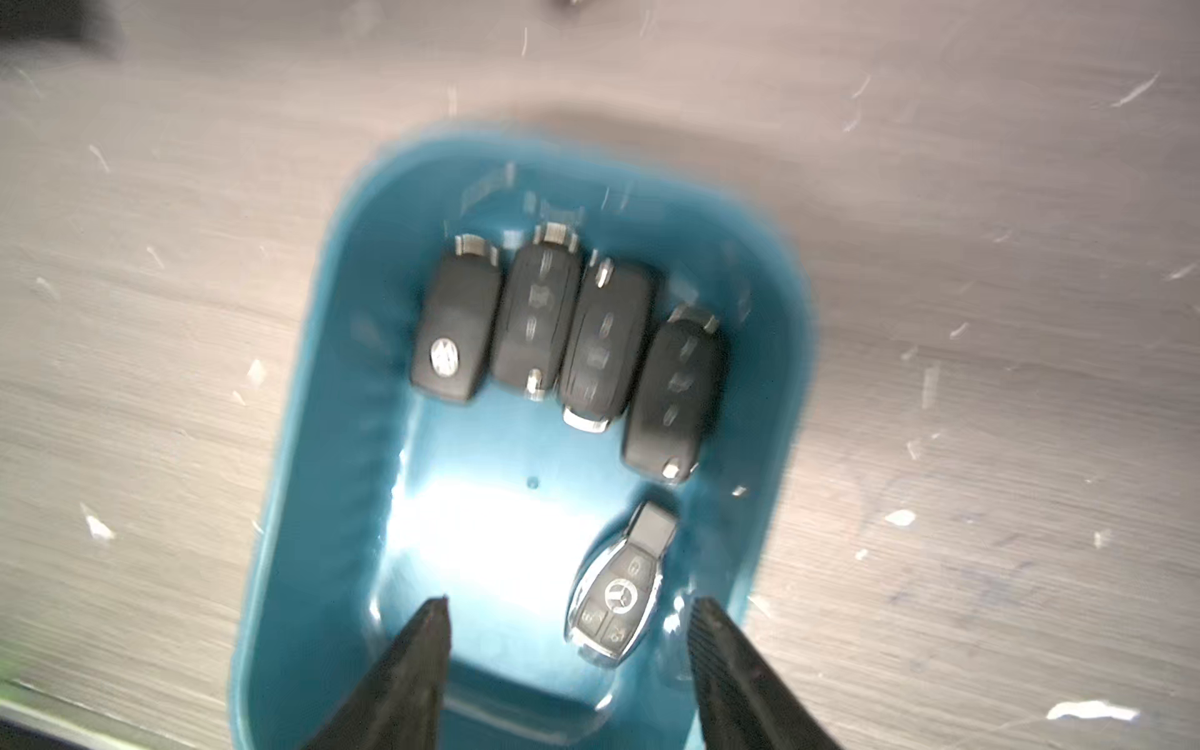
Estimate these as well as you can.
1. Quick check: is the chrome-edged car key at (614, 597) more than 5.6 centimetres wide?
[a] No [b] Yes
[a]
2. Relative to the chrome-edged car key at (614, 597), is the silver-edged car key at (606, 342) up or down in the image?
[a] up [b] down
[a]
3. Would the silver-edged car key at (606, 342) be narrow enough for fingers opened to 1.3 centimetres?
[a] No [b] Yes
[a]
